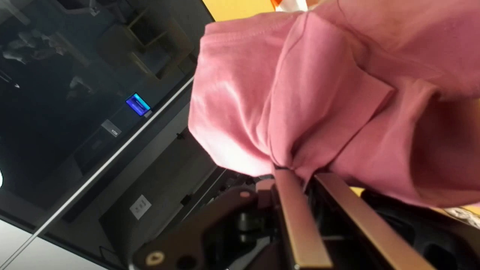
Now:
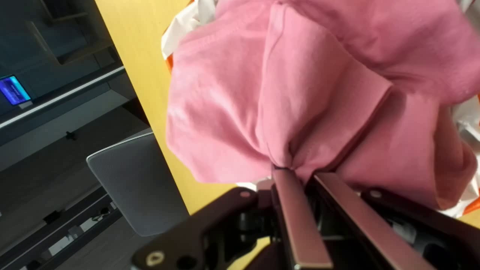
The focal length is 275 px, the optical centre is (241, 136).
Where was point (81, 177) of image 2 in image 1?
[197, 166]
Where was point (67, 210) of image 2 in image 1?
[195, 193]
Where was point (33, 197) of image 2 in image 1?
[167, 188]
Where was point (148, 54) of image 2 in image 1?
[243, 14]
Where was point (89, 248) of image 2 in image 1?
hidden
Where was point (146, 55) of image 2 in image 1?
[242, 16]
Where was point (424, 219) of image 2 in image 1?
on the gripper
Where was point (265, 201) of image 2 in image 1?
on the gripper
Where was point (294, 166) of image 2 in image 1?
moved
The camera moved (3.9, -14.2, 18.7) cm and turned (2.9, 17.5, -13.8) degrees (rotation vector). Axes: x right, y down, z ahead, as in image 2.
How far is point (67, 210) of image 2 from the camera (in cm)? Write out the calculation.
Same point in image 1: (195, 193)
Lens distortion: small
Corrected for the turn = (195, 193) rotated by (-2.9, -17.5, 13.8) degrees = (84, 190)
Parallax in y = 190 − 210 = -20 px
Pixels from centre = 190 − 136 = 54 px
Depth = (focal length × move down − pixels from centre × move ahead) / parallax = (275 × (-14.2) − 54 × 18.7) / (-20) = (-3905 − 1009.8) / (-20) = -4914.8 / (-20) = 245.7 cm
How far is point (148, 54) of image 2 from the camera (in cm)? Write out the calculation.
Same point in image 1: (243, 14)
Lens distortion: small
Corrected for the turn = (243, 14) rotated by (-2.9, -17.5, 13.8) degrees = (187, 21)
Parallax in x = 187 − 148 = 39 px
Pixels from centre = 187 − 241 = -54 px
Depth = (focal length × move right − pixels from centre × move ahead) / parallax = (275 × 3.9 − (-54) × 18.7) / 39 = (1072.5 − (-1009.8)) / 39 = 2082.3 / 39 = 53.4 cm
